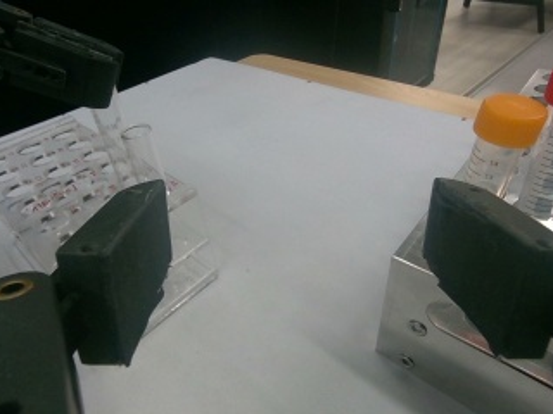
Give me the range from the camera to the plastic rack at [26, 185].
8.8 in

In this picture, how far from the camera is the spot at pixel [438, 356]?
6.6 in

The spot at pixel [171, 116] and the plastic rack at [26, 185]: distance?
9.3 in

how far behind the spot at pixel [75, 154], depth-wise, is the spot at pixel [171, 116]?
7.6 in

Compute the depth of the spot at pixel [306, 197] in camera coordinates.
12.0 in

the spot at pixel [291, 213] further than 6 in from cam
Yes

which is nearer, the spot at pixel [448, 42] or the spot at pixel [230, 266]
The spot at pixel [230, 266]

need distance the spot at pixel [291, 213] to the spot at pixel [448, 42]
118.8 in

